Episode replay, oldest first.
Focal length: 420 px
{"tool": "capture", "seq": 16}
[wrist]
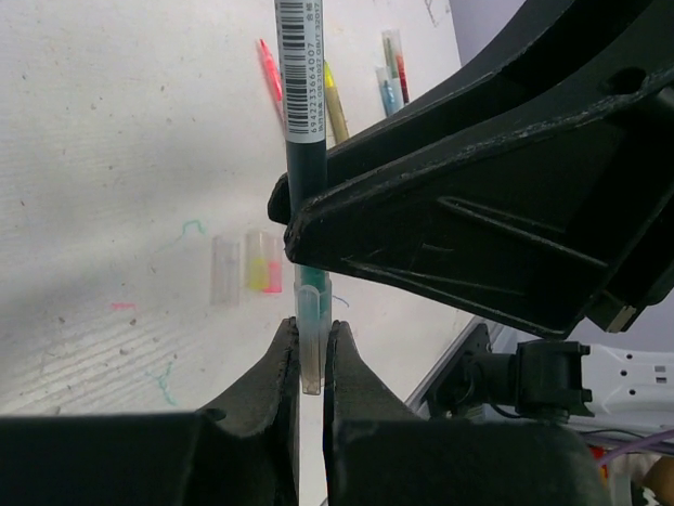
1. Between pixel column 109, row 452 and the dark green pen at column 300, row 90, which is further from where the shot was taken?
The dark green pen at column 300, row 90
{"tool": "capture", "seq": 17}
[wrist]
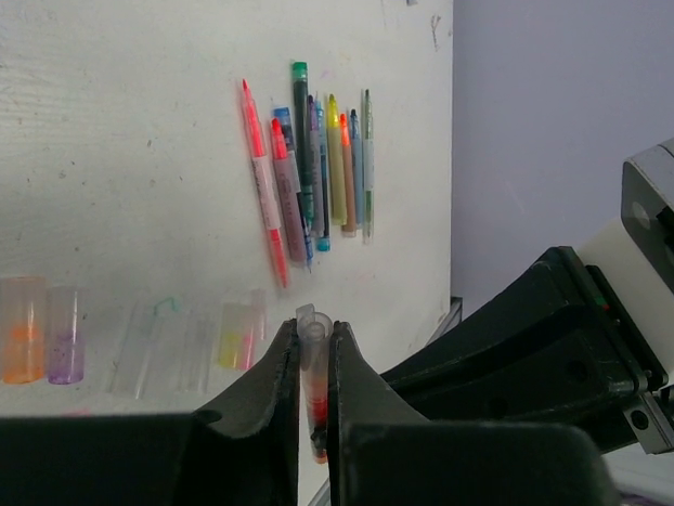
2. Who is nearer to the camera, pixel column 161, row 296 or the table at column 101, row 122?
The table at column 101, row 122
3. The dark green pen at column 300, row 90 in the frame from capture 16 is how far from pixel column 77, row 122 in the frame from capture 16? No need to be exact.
Around 17 cm
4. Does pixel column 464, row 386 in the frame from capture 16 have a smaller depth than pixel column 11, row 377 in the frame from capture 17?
No
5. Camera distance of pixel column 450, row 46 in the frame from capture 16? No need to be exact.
Around 63 cm
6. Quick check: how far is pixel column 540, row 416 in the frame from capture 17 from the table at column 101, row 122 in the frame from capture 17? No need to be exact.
Around 21 cm
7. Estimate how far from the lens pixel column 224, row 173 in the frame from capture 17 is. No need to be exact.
Around 25 cm
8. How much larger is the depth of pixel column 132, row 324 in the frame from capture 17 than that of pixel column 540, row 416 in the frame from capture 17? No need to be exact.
Around 6 cm
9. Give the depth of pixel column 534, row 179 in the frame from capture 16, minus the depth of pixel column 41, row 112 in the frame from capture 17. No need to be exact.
-7 cm
